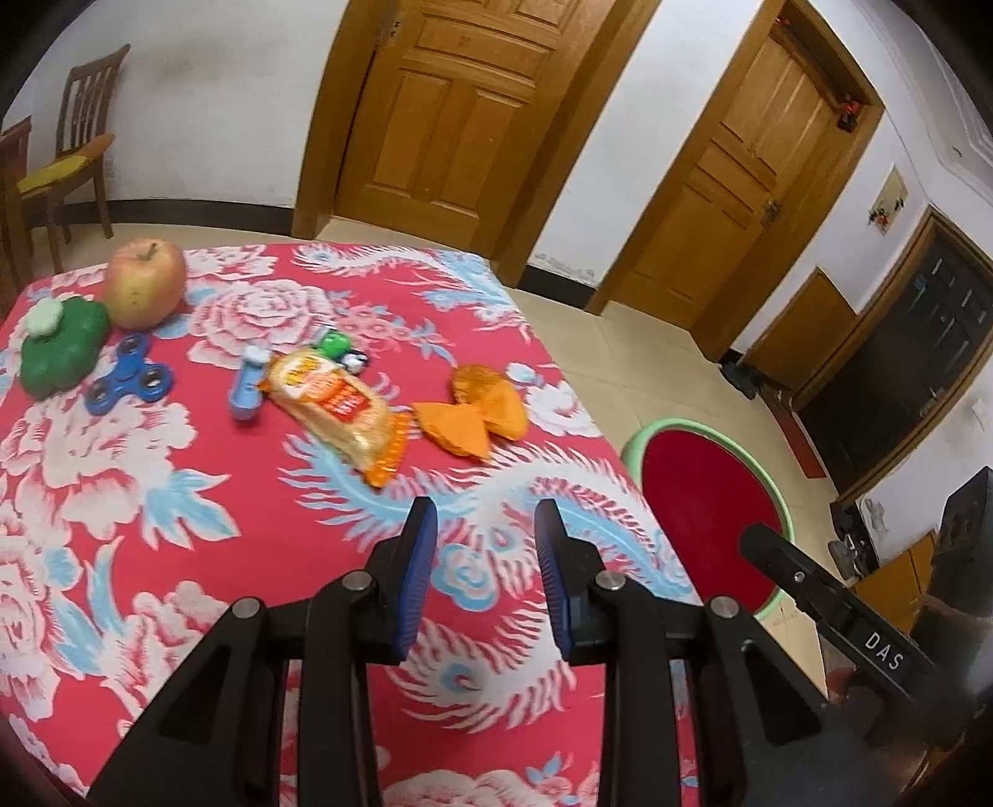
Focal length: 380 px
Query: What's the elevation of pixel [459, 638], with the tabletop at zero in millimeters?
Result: roughly 0 mm
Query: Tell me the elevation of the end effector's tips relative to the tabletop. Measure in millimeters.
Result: roughly 72 mm
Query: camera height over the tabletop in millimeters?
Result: roughly 185 mm
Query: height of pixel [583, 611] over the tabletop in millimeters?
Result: roughly 115 mm
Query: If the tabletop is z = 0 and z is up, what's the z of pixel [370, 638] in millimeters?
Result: roughly 103 mm
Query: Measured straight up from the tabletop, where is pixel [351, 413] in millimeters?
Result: roughly 21 mm
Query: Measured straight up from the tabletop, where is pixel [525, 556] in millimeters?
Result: roughly 0 mm
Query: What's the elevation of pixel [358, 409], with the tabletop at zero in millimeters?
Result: roughly 20 mm
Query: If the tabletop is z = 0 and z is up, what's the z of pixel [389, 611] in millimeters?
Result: roughly 101 mm
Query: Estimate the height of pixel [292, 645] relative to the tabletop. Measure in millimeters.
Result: roughly 95 mm
